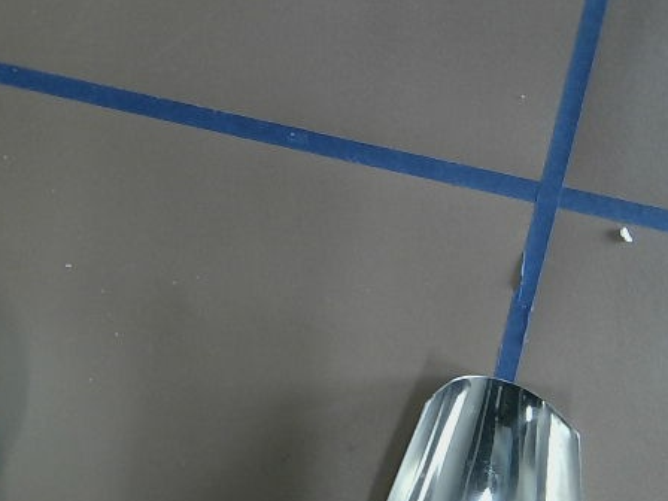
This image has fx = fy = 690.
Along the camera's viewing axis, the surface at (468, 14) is 12.8 inches out.
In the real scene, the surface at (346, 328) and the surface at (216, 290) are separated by 2.6 inches, point to point.
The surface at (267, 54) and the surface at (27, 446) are 8.8 inches apart.
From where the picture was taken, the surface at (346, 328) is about 12.9 inches away.
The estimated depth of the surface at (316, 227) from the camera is 12.9 inches.
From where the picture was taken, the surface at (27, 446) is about 13.3 inches away.
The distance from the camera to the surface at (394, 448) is 12.8 inches.
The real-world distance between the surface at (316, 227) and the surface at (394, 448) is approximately 4.4 inches.
